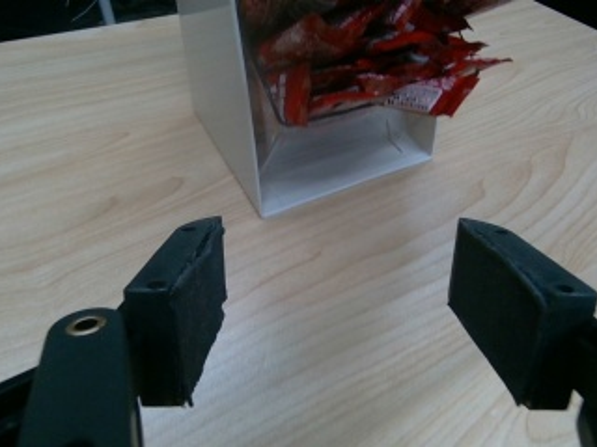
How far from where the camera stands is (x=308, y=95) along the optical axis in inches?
6.85

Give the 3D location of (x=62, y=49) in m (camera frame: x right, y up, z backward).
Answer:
(-0.211, 0.156, -0.360)

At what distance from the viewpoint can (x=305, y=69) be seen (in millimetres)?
171

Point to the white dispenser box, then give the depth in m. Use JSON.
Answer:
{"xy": [314, 157], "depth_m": 0.285}

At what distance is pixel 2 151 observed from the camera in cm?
27.1

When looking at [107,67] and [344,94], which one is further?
[107,67]

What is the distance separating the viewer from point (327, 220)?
25.2 centimetres

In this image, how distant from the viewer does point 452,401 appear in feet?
0.613

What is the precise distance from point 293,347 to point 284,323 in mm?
14

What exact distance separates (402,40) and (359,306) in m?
0.132

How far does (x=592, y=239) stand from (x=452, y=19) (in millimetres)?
167

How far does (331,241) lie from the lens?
9.49 inches

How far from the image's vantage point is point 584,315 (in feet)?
0.220

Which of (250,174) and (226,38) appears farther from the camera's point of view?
(250,174)

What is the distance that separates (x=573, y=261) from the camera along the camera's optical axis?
0.804 ft

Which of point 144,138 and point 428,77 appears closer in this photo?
point 428,77

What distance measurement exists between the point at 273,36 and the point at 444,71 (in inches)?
3.23

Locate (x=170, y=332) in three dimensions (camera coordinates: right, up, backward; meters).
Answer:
(-0.022, -0.019, -0.070)
